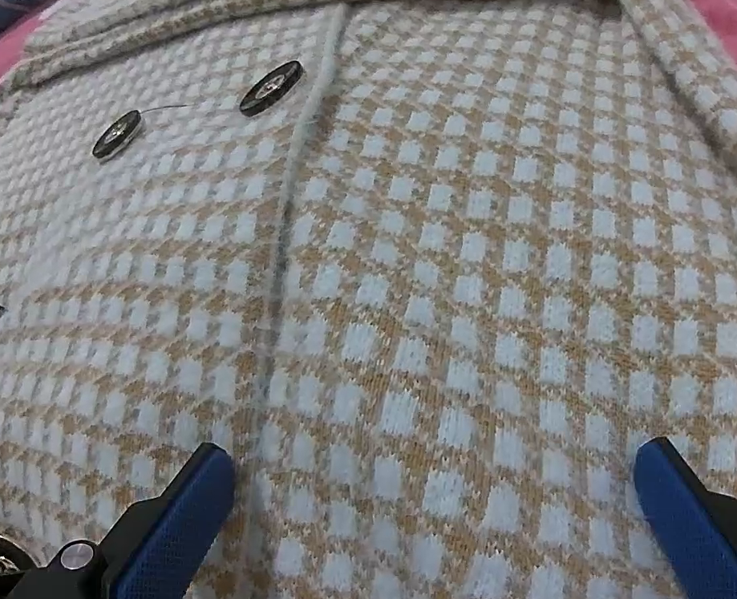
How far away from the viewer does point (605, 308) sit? ~0.367m
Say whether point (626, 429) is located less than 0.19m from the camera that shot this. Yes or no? No
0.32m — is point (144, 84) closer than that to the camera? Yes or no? No
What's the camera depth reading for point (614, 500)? ~0.298m
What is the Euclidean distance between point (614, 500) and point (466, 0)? ~0.705m
